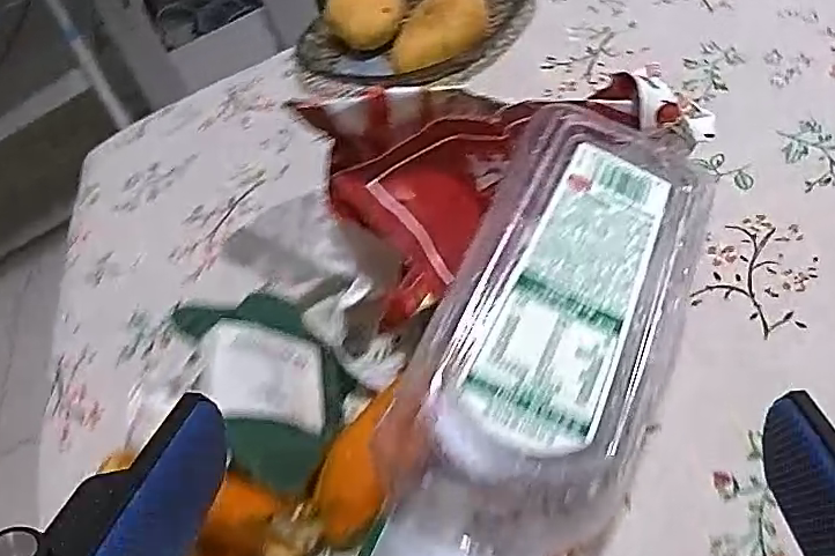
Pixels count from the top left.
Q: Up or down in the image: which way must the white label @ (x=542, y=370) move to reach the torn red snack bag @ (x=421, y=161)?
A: up
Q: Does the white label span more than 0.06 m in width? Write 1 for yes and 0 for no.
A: 0
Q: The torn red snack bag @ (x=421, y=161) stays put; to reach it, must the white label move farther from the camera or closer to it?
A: farther
